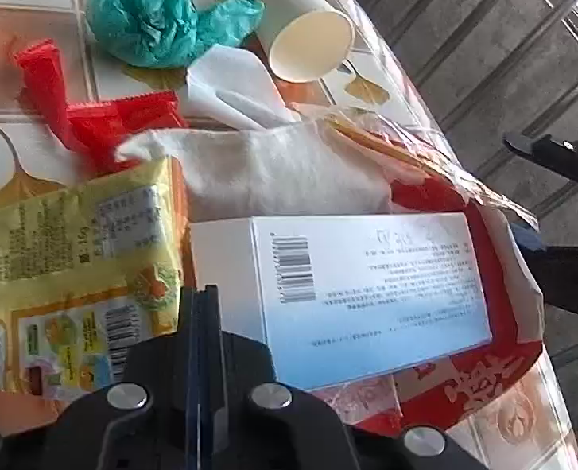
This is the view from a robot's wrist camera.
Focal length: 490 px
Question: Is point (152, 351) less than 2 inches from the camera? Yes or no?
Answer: No

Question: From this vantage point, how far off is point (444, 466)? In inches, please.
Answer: Approximately 2.5 inches

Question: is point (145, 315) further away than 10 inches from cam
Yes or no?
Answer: No

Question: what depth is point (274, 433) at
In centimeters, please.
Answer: Approximately 7.5 centimeters

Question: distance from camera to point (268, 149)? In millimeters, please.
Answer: Approximately 204 millimeters

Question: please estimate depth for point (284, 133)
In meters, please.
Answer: Approximately 0.211 meters

